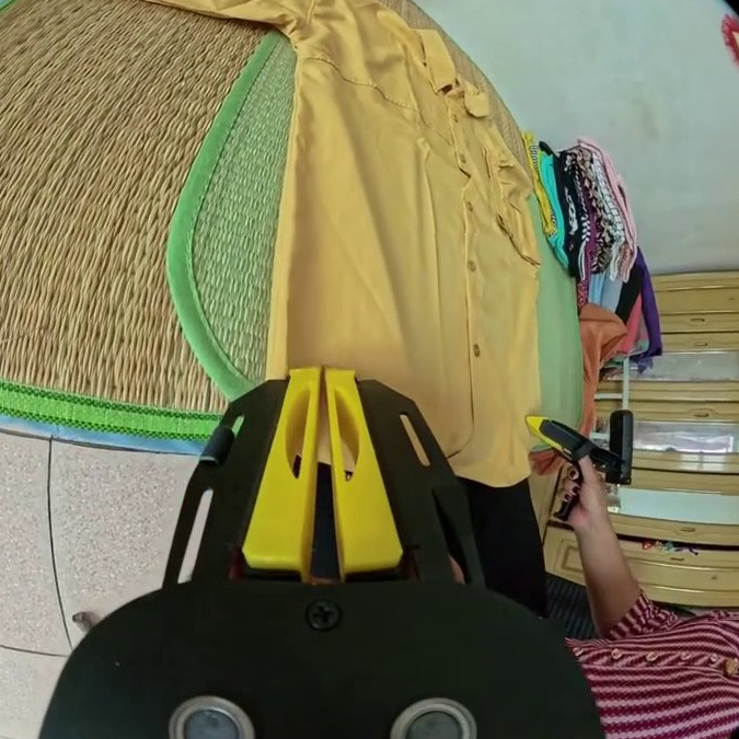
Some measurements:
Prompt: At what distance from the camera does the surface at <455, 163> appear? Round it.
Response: 40cm or so.

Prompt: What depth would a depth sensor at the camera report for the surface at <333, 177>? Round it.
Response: That's 22cm.

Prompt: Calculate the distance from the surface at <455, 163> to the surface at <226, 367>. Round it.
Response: About 45cm.

